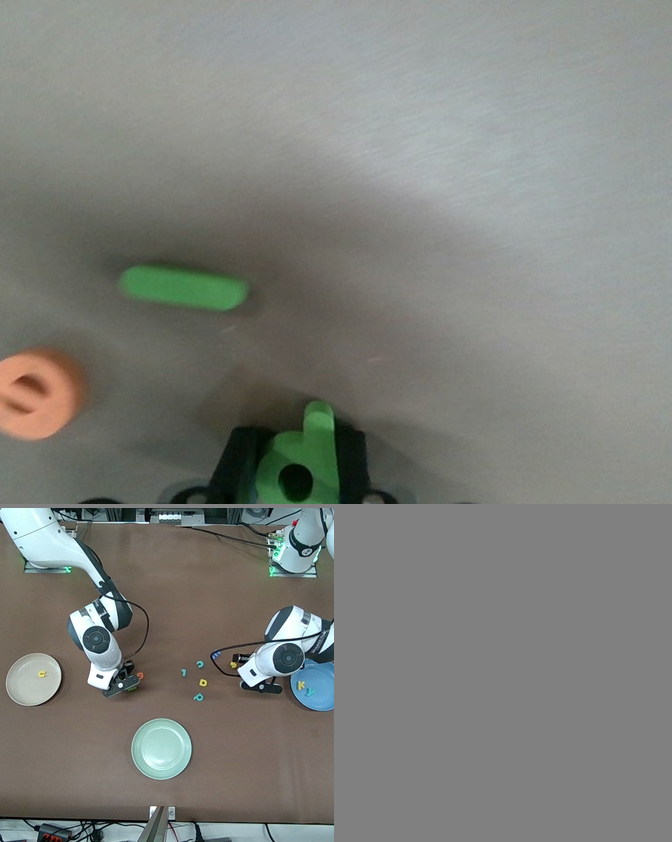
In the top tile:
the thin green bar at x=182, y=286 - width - 1cm
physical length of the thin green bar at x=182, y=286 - 4cm
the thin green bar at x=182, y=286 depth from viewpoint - 15cm
